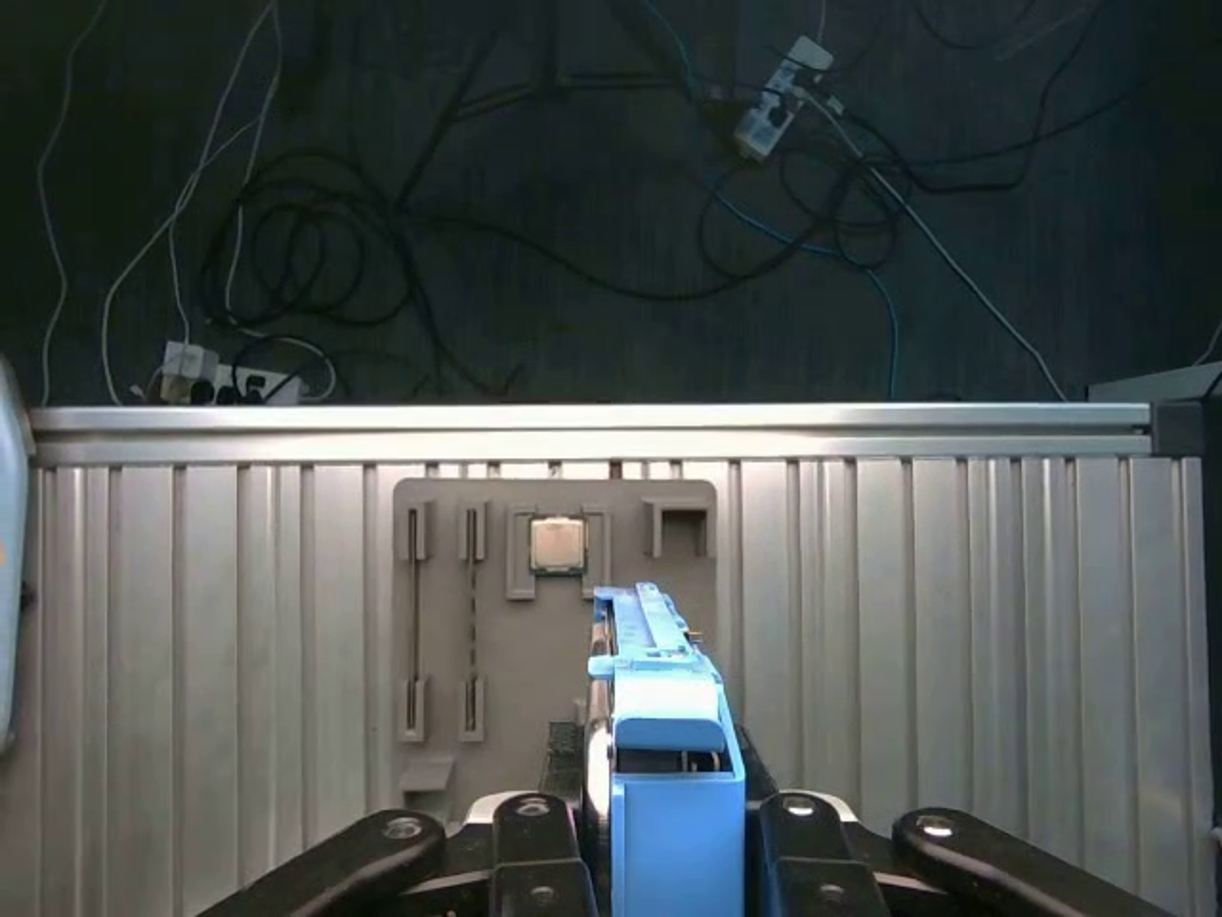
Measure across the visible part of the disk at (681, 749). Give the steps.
Real size ~ 2.6 cm
Endpoints: (585, 749), (739, 749)
Apparent size = 739 - 585 = 154 px
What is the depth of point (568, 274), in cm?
129.7
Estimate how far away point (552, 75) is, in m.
1.299
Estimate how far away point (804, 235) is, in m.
1.325
